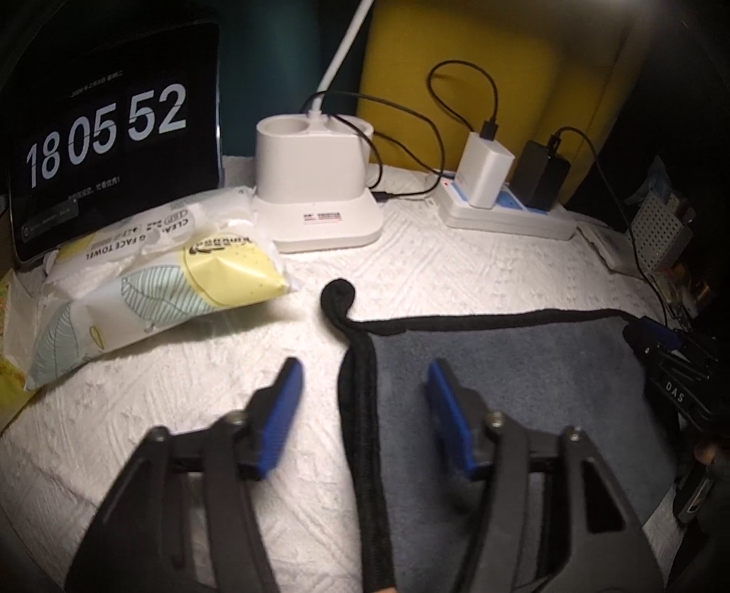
* **the spot at <584, 311> camera depth:** 0.188 meters
* **sensor-to-spot at <408, 63> distance:** 0.188 meters
* **the spot at <378, 245> depth:** 0.204 meters
* **deeper of the spot at <282, 385> and the spot at <488, 171>:** The spot at <488, 171>
* **camera-to-spot at <143, 235> distance:** 0.128 meters
* **the spot at <237, 282> depth estimate:** 0.121 meters
* **straight-line distance the spot at <584, 311> to the spot at <378, 245>:** 0.190 meters
